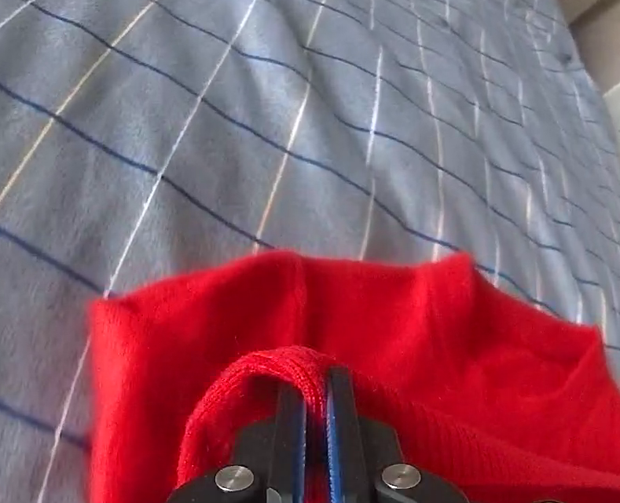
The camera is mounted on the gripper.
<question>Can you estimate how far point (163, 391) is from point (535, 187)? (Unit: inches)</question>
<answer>13.8</answer>
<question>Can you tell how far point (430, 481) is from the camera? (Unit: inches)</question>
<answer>2.9</answer>
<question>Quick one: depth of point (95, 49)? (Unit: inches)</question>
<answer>7.6</answer>
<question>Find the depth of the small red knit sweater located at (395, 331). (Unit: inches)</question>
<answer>8.5</answer>
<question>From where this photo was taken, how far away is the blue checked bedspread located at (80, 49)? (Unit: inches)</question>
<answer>7.4</answer>
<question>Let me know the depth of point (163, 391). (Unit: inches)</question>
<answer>5.5</answer>
